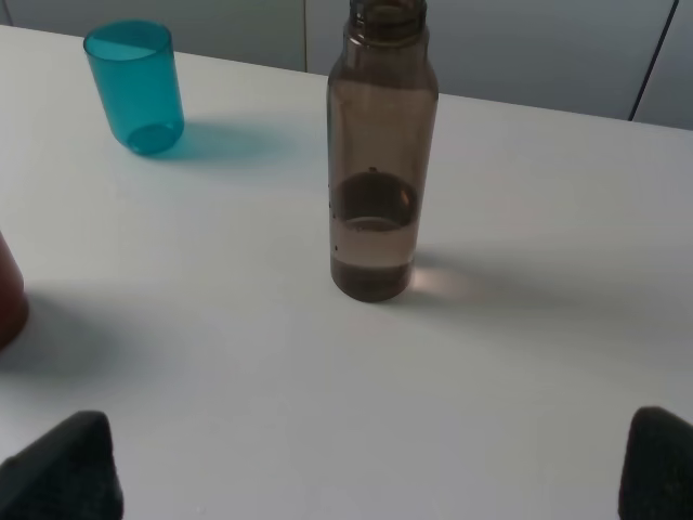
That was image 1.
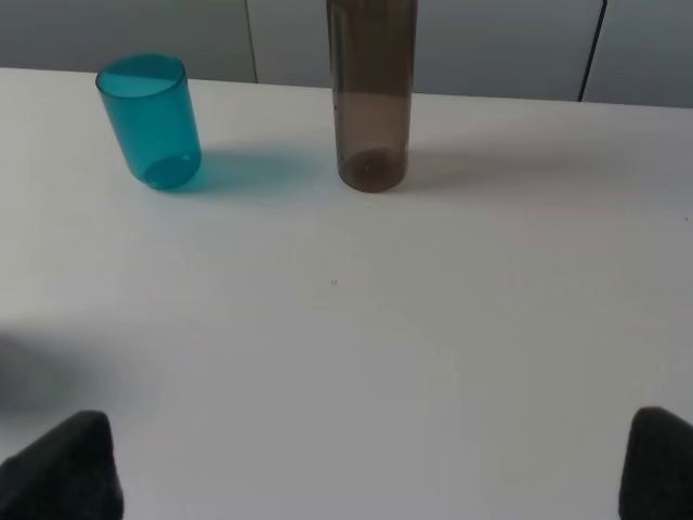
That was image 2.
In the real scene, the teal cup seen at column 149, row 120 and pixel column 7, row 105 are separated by 22.9 cm, point to point.
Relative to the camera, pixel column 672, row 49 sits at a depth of 74.5 cm.
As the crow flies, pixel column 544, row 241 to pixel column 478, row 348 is 12.3 cm.
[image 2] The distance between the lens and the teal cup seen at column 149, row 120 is 52.0 cm.
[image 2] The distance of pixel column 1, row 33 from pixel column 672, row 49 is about 80.1 cm.
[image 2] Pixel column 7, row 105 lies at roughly 65.5 cm from the camera.
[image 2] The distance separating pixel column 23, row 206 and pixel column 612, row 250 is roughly 47.8 cm.
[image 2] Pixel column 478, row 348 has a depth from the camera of 45.1 cm.
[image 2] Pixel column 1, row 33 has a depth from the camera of 82.9 cm.
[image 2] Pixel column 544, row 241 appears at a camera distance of 52.2 cm.
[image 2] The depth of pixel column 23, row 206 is 55.5 cm.
